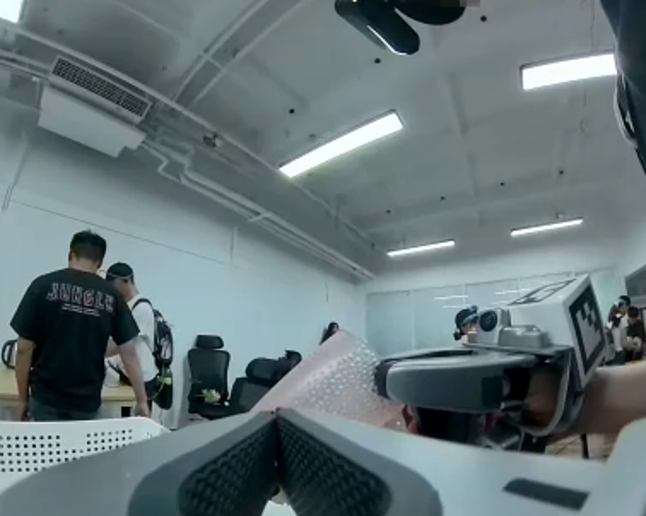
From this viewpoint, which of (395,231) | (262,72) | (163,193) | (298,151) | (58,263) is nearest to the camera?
(58,263)

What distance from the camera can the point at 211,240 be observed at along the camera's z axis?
10.676ft

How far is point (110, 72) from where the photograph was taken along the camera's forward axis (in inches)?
53.14

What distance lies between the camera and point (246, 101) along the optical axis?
8.810ft

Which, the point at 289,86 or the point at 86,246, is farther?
the point at 289,86

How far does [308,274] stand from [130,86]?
158.09 inches

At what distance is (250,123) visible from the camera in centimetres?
301.5

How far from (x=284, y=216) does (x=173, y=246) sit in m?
1.819

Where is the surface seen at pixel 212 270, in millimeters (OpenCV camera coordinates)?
(-1444, 156, 3186)

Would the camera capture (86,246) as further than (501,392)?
Yes

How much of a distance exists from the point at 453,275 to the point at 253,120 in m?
4.981

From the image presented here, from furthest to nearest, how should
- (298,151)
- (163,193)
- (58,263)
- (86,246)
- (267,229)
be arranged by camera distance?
(267,229) > (298,151) > (163,193) > (58,263) > (86,246)

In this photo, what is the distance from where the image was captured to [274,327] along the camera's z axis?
3933mm

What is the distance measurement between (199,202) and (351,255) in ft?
11.389

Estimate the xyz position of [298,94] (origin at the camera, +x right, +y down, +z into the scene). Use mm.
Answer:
(-223, -1847, 2690)

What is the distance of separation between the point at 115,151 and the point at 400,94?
3.156 m

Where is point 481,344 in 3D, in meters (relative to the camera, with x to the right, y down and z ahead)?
(0.140, 0.072, 0.208)

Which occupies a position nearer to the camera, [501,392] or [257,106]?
[501,392]

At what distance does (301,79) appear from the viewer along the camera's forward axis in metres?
2.500

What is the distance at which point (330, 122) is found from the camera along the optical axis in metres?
3.121

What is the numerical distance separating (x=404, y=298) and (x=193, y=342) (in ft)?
15.234

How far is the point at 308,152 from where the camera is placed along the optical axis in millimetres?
2434

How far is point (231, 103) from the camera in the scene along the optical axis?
2.666 m
